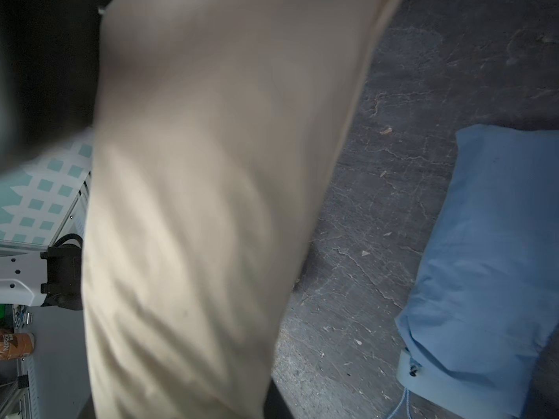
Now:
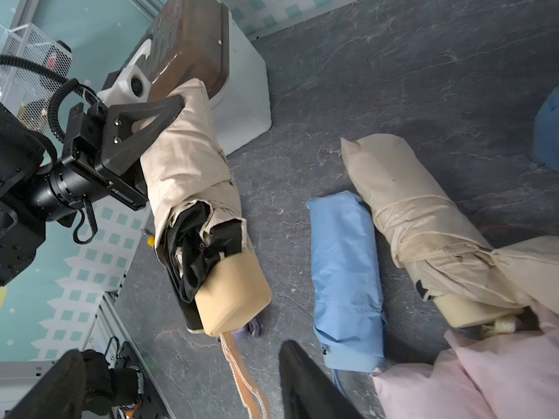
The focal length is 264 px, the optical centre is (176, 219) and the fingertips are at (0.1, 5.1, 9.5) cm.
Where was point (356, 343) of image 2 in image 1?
[483, 388]
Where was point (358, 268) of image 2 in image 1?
[546, 282]
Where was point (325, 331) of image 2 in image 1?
[429, 349]
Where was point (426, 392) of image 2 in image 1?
out of view
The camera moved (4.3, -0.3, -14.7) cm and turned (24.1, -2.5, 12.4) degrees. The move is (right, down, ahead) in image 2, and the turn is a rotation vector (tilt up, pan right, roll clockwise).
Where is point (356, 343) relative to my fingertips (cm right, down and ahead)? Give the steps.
In image 1: (483, 388)
Lens distortion: small
Corrected for the turn = (483, 388) rotated by (-24.1, 2.5, -12.4) degrees = (721, 509)
Parallax in x = 721 - 356 = 365 px
Pixels from centre = 721 - 176 = 545 px
Depth = (focal length * move right - pixels from centre * move ahead) / parallax = (264 * 4.3 - 545 * (-14.7)) / 365 = (1135.2 - (-8011.5)) / 365 = 9146.7 / 365 = 25.1 cm
Right of the camera: about 17.2 cm
Down from the camera: about 11.1 cm
Offset = (right, down, depth) - fingertips = (17.2, 11.1, 25.1) - (0.1, 5.1, 9.5) = (17.1, 6.0, 15.6) cm
Between the fingers? no
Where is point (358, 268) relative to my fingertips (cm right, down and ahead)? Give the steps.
In image 1: (546, 282)
Lens distortion: small
Corrected for the turn = (546, 282) rotated by (-24.1, 2.5, -12.4) degrees = (661, 318)
Parallax in x = 661 - 358 = 303 px
Pixels from centre = 661 - 176 = 485 px
Depth = (focal length * move right - pixels from centre * move ahead) / parallax = (264 * 4.3 - 485 * (-14.7)) / 303 = (1135.2 - (-7129.5)) / 303 = 8264.7 / 303 = 27.3 cm
Right of the camera: about 18.9 cm
Down from the camera: about 4.8 cm
Offset = (right, down, depth) - fingertips = (18.9, 4.8, 27.3) - (0.1, 5.1, 9.5) = (18.8, -0.3, 17.8) cm
Between the fingers? no
